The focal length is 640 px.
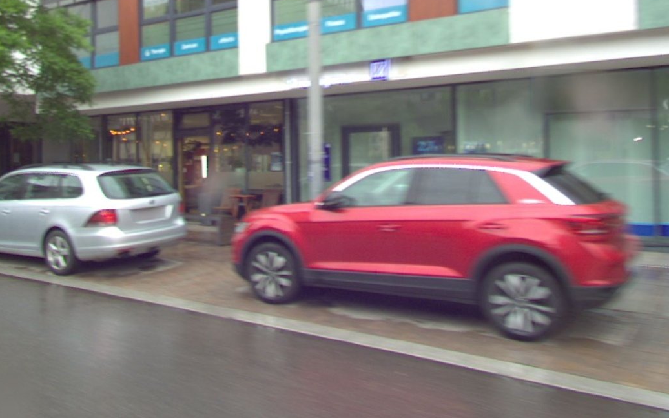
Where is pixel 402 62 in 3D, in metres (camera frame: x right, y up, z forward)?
(1.23, 2.59, 11.72)

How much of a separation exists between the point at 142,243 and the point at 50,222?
133cm

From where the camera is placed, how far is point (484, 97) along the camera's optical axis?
41.8 ft

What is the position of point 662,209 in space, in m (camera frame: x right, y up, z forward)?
(5.34, 0.02, 11.14)

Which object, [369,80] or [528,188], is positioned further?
[369,80]

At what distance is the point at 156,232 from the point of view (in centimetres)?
867

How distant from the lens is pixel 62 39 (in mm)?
12076

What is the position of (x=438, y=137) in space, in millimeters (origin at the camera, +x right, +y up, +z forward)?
(2328, 1586, 14718)

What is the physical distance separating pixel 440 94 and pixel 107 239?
8512 millimetres

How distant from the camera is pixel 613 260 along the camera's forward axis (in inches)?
212

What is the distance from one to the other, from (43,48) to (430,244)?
8943mm

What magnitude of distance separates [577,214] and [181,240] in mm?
5519

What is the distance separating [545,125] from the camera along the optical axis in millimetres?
12142

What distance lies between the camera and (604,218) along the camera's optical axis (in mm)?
5468

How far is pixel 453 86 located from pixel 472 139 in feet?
3.63

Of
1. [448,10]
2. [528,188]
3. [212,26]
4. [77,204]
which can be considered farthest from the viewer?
[212,26]

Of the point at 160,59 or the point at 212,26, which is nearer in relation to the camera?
the point at 160,59

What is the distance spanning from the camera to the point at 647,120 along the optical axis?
11.2 metres

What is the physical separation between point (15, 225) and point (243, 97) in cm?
620

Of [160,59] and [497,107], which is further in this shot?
[160,59]

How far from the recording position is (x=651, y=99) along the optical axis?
11.0m

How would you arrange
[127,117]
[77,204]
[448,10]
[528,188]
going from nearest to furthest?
[528,188]
[77,204]
[448,10]
[127,117]

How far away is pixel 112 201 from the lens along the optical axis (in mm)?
8284
